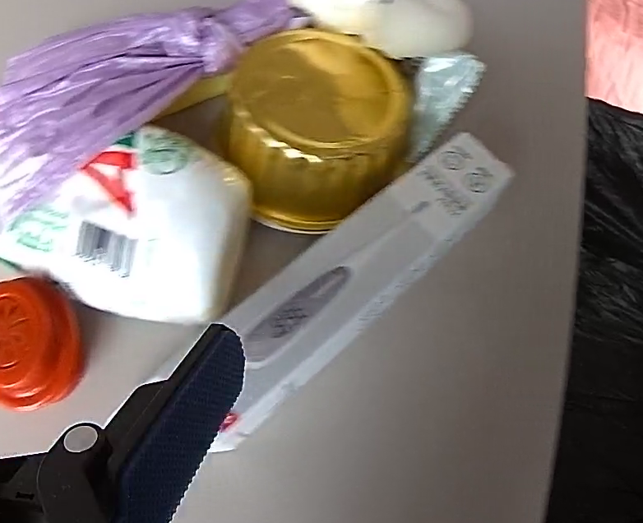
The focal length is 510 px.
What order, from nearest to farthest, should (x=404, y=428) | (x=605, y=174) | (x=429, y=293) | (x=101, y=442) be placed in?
(x=101, y=442)
(x=404, y=428)
(x=429, y=293)
(x=605, y=174)

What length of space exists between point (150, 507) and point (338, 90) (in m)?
0.148

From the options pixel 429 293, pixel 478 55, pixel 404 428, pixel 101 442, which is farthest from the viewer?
pixel 478 55

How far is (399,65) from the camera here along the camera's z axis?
0.185 metres

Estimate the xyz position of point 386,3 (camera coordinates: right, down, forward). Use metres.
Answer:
(0.019, -0.089, 0.158)

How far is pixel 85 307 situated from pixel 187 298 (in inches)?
2.23

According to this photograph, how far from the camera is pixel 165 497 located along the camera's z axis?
0.081 meters

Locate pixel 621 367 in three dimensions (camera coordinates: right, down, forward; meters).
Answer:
(0.306, 0.121, 0.459)

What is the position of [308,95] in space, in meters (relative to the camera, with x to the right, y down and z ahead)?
(-0.006, -0.058, 0.173)

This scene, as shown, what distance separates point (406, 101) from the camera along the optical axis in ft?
0.589

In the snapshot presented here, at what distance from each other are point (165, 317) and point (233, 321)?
2.4 centimetres

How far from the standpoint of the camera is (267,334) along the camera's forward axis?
0.152m

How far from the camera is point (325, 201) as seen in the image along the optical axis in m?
0.178

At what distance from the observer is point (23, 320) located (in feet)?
0.476

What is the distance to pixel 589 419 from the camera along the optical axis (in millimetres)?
435

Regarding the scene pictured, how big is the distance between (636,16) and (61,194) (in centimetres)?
96.7

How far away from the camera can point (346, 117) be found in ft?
0.562

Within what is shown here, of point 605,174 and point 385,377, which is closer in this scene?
point 385,377

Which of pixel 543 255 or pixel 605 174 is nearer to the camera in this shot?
pixel 543 255

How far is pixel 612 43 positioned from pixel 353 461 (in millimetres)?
852

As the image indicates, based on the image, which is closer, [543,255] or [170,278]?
[170,278]

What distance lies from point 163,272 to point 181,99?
3.63 inches

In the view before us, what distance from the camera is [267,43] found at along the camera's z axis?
0.181 m
